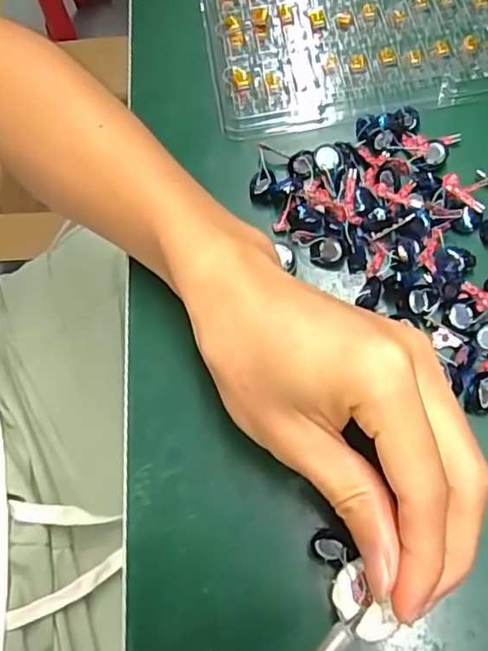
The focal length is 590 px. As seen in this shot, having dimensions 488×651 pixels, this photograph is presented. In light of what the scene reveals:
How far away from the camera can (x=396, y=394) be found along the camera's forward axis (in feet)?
0.624

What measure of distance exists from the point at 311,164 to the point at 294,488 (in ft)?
0.545

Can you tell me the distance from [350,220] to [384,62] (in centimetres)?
12.0

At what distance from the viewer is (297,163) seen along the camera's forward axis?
312 mm

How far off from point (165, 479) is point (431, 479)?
12.9cm

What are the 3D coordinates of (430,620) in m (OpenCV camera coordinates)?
(0.075, 0.113, 0.248)

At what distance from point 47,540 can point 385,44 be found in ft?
1.325

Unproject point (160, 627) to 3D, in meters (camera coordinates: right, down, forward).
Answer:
(-0.031, 0.116, 0.260)

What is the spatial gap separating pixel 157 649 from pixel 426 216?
221 mm

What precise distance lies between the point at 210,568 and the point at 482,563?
11.2 cm

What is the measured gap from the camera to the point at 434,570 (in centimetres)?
19.6

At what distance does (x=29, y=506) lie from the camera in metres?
0.454

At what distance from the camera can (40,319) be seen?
0.549 metres

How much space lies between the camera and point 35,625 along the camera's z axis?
0.450m

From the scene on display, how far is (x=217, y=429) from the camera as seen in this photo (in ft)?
0.915

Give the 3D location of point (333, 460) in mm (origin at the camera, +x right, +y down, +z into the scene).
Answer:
(33, 45, 215)

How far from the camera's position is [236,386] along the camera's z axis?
0.741 ft

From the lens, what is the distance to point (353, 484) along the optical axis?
0.698ft

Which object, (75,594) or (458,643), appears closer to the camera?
(458,643)

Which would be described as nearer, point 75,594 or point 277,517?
point 277,517
